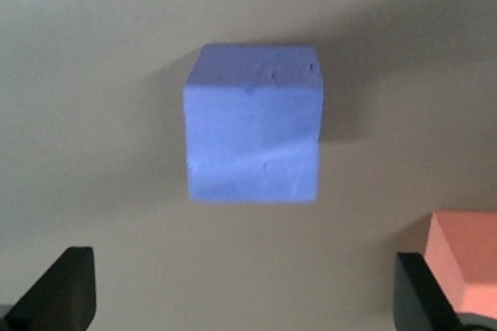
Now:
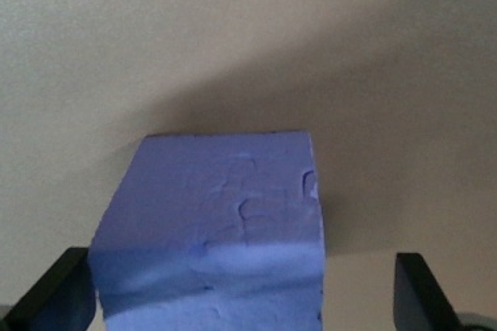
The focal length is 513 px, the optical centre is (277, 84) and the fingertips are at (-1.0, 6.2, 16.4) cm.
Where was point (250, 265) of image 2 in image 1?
[279, 101]
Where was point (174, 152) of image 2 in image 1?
[227, 52]
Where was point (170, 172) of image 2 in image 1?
[226, 59]
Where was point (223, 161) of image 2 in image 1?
[259, 56]
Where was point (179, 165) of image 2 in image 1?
[231, 57]
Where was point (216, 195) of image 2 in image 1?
[257, 69]
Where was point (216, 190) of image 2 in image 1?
[257, 67]
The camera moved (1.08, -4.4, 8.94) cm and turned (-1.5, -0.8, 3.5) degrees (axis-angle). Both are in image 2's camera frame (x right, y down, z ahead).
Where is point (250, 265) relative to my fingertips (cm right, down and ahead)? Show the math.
Same point in image 1: (279, 101)
Lens distortion: small
Without the rotation = (279, 101) rotated by (1.5, 0.8, -3.5) degrees = (287, 87)
Shift in y = 87 - 265 = -178 px
Pixels from centre = 87 - 84 = 3 px
Depth = (focal length * move down - pixels from centre * move ahead) / shift = (513 * (-4.4) - 3 * 8.94) / (-178) = (-2257.2 - 26.82) / (-178) = -2284.02 / (-178) = 12.8 cm
Right of the camera = (x - centre x) * depth / focal length = (250 - 277) * 12.8 / 513 = -0.7 cm
Down from the camera = (y - centre y) * depth / focal length = (265 - 84) * 12.8 / 513 = 4.5 cm
Offset = (right, down, depth) - fingertips = (-0.7, 4.5, 12.8) - (-1.0, 6.2, 16.4) = (0.3, -1.7, -3.6) cm
If I closed now, would that point be between the fingertips? no
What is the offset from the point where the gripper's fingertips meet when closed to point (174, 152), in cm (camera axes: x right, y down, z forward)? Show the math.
Same point in image 1: (227, 52)
Lens distortion: small
Without the rotation = (227, 52) rotated by (1.5, 0.8, -3.5) degrees = (232, 41)
Shift in y = 41 - 152 = -111 px
Pixels from centre = 41 - 84 = -43 px
Depth = (focal length * move down - pixels from centre * move ahead) / shift = (513 * (-4.4) - (-43) * 8.94) / (-111) = (-2257.2 - (-384.42)) / (-111) = -1872.78 / (-111) = 16.9 cm
Right of the camera = (x - centre x) * depth / focal length = (174 - 277) * 16.9 / 513 = -3.4 cm
Down from the camera = (y - centre y) * depth / focal length = (152 - 84) * 16.9 / 513 = 2.2 cm
Offset = (right, down, depth) - fingertips = (-3.4, 2.2, 16.9) - (-1.0, 6.2, 16.4) = (-2.4, -4.0, 0.5) cm
If I closed now, would that point be between the fingertips? no
